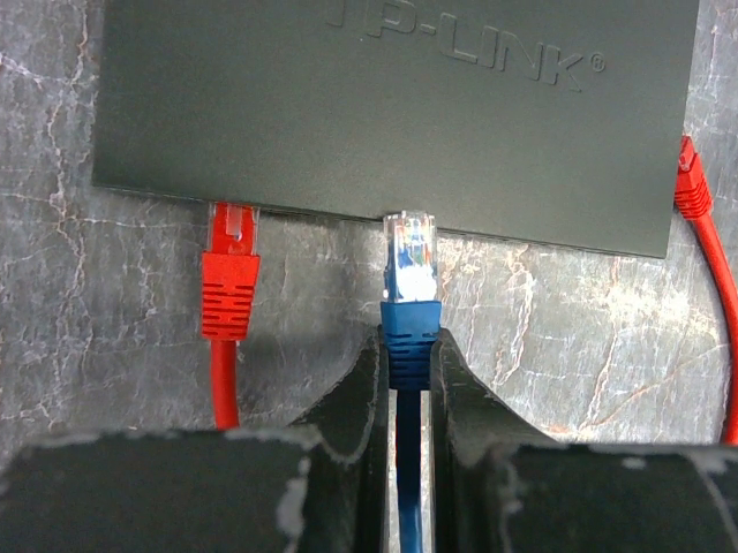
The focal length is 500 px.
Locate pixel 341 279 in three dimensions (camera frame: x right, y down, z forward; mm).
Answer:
(-8, 1, 149)

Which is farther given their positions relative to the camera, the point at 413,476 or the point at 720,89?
the point at 720,89

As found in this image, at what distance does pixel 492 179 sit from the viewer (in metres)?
0.133

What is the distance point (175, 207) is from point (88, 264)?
0.025 m

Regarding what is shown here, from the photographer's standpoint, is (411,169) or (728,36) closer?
(411,169)

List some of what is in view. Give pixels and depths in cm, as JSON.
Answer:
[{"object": "blue plug", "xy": [409, 277], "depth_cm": 12.1}]

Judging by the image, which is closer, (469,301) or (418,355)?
(418,355)

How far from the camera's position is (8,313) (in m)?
0.129

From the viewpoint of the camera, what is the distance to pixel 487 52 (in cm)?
12.9

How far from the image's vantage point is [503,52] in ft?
0.428

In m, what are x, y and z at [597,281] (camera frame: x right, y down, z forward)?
(0.083, 0.002, 0.174)

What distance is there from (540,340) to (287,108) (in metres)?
0.112

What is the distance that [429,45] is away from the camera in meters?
0.125

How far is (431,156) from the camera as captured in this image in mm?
128

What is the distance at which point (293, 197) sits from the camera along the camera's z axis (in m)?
0.119

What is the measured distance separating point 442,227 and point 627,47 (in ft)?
0.265

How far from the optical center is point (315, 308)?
0.148 meters

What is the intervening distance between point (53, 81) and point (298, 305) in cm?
8.0
